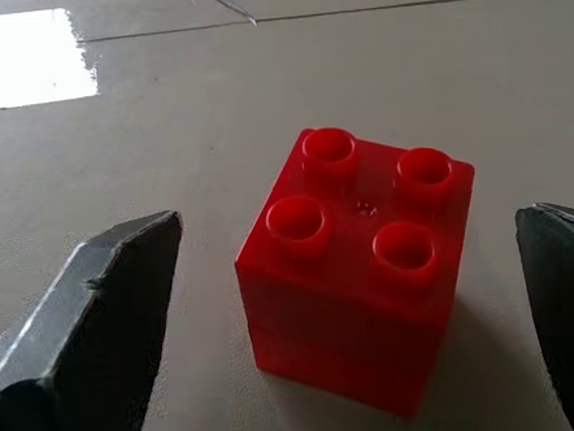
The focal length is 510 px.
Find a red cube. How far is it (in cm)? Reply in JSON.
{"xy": [355, 265], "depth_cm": 8.2}
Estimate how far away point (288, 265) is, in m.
0.08
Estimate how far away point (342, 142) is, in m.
0.10
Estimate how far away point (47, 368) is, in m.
0.06
